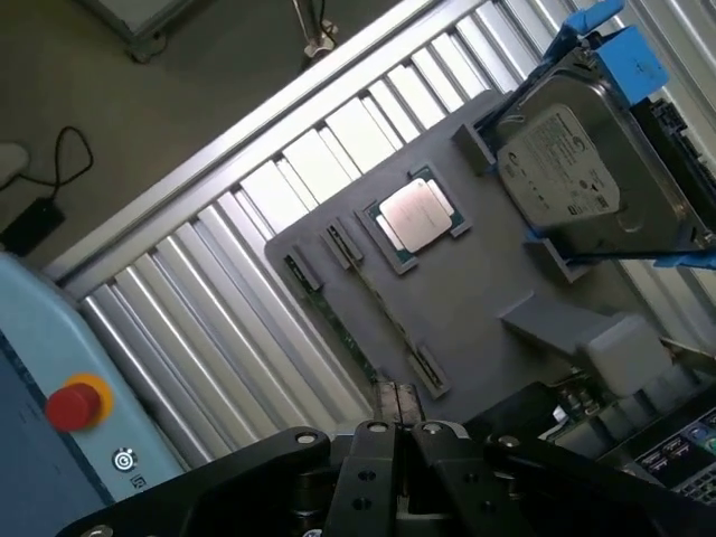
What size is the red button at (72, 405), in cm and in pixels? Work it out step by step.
True size ~ 3.0 cm
Edge pixels: (63, 387), (84, 428)
Size in the image = sqrt((84 - 63)**2 + (428 - 387)**2) = 46 px
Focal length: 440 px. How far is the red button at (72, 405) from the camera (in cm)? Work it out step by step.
Distance = focal length * true size / size in the image = 440 * 3.0 / 46 = 28.7 cm
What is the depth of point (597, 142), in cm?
19.4
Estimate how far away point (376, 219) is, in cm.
31.4
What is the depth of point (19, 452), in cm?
30.9
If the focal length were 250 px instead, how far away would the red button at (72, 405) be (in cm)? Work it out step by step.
Distance = focal length * true size / size in the image = 250 * 3.0 / 46 = 16.3 cm
